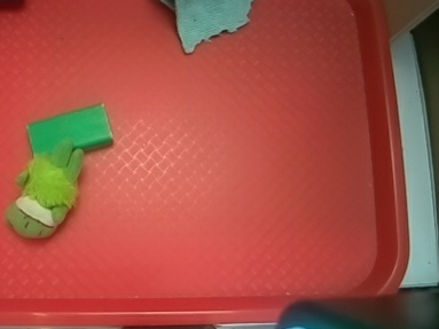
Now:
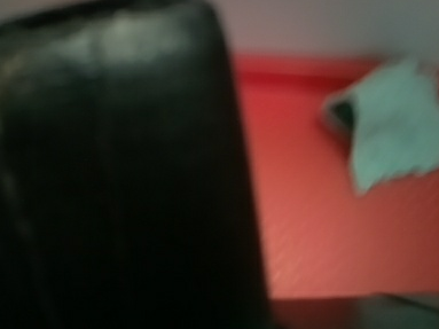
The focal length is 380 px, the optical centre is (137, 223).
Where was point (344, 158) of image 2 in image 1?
[172, 24]
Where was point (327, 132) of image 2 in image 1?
[157, 4]
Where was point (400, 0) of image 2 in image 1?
out of view
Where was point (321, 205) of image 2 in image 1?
[158, 62]
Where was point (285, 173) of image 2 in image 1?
[128, 40]
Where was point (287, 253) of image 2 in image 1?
[136, 103]
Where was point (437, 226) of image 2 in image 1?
[244, 69]
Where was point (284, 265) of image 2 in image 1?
[135, 112]
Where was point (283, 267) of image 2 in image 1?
[134, 113]
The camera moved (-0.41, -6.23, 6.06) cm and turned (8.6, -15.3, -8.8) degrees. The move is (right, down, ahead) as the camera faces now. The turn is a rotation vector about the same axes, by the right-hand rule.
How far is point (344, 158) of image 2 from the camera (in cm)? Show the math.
Match in image 1: (172, 24)
Lens distortion: too large to triangulate
Estimated depth ≈ 24.2 cm
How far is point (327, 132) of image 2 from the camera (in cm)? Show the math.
Match in image 1: (157, 4)
Lens distortion: too large to triangulate
Estimated depth ≈ 24.8 cm
